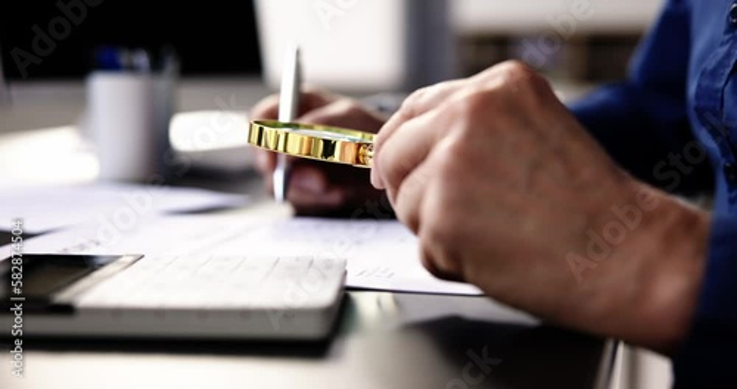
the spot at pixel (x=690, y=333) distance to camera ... 21.9 in
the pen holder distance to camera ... 40.6 in
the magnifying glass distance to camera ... 25.5 in
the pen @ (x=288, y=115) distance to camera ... 33.2 in
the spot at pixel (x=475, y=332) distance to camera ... 23.4 in
